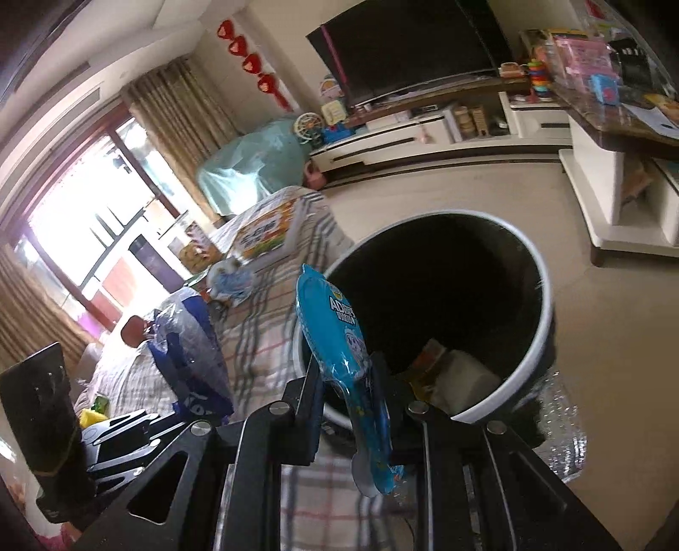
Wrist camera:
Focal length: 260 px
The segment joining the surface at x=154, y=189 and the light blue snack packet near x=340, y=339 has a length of 284cm.
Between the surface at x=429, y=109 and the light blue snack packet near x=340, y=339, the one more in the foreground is the light blue snack packet near x=340, y=339.
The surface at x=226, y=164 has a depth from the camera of 195cm.
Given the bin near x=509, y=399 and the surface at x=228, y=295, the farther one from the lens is the surface at x=228, y=295.
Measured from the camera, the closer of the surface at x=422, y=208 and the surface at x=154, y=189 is the surface at x=422, y=208.
